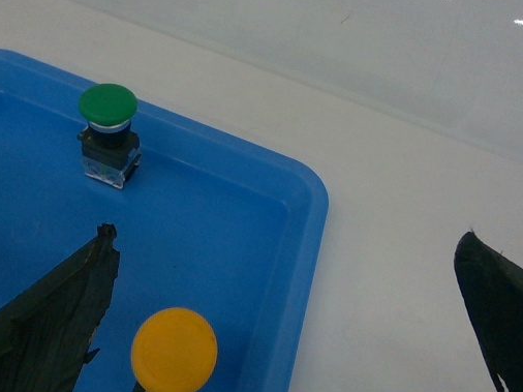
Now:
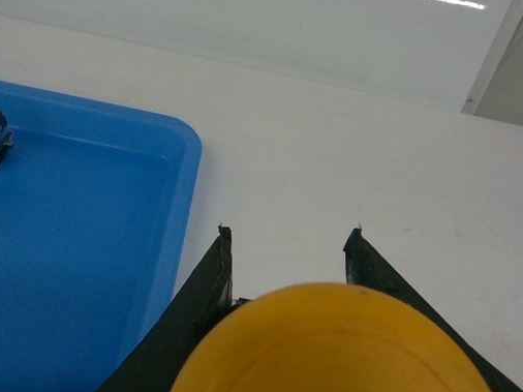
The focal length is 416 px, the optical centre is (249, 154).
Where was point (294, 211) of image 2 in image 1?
[416, 289]
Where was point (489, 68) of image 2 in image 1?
out of view
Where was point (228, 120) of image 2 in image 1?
[350, 168]
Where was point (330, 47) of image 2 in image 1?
[468, 99]
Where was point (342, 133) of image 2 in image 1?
[473, 202]
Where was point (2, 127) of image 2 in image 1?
[135, 149]
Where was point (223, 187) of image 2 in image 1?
[342, 247]
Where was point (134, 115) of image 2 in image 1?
[262, 154]
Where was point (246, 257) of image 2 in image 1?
[362, 335]
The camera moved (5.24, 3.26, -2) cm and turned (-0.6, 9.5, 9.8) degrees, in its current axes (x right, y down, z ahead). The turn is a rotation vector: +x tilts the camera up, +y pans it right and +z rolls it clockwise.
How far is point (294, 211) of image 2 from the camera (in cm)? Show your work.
Same point in image 1: (416, 289)
Lens distortion: small
Without the rotation = (416, 289) rotated by (0.6, -9.5, -9.8) degrees = (359, 254)
Parallax in x = 359 - 294 = 65 px
Pixels from centre = 359 - 249 = 110 px
Depth = (focal length * move right - pixels from centre * move ahead) / parallax = (416 * 5.24 - 110 * (-2)) / 65 = (2179.84 - (-220)) / 65 = 2399.84 / 65 = 36.9 cm
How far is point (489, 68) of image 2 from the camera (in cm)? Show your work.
Same point in image 1: out of view, so can't triangulate
Depth by eye ~ 54.0 cm
